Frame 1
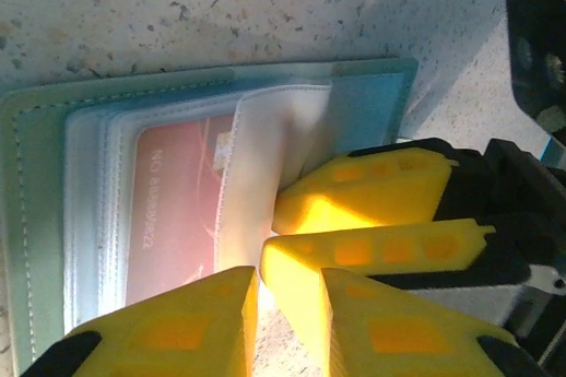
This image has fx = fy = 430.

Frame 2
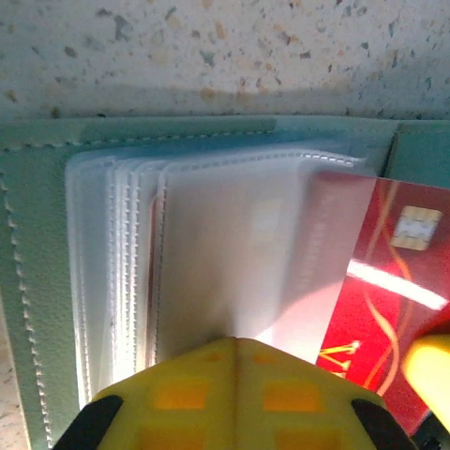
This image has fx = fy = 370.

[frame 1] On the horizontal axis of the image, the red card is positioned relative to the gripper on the left.
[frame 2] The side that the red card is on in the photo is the right.
